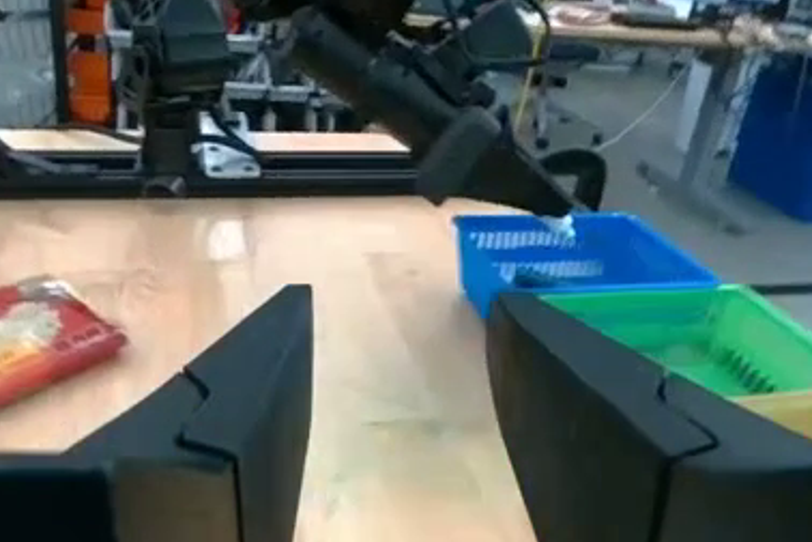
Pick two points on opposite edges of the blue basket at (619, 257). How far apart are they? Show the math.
Actual size: about 15.0 cm
Edges: (460, 268), (664, 240)
Size in pixels = sqrt((664 - 460)^2 + (268 - 240)^2) = 206 px
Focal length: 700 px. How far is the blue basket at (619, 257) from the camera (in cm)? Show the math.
Distance from the camera = focal length * actual size / size in pixels = 700 * 15.0 / 206 = 51.0 cm
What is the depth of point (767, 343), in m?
0.421
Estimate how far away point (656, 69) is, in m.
4.767
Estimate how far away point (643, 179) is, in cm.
314.9
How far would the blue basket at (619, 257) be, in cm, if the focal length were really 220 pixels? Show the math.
Distance from the camera = focal length * actual size / size in pixels = 220 * 15.0 / 206 = 16.0 cm
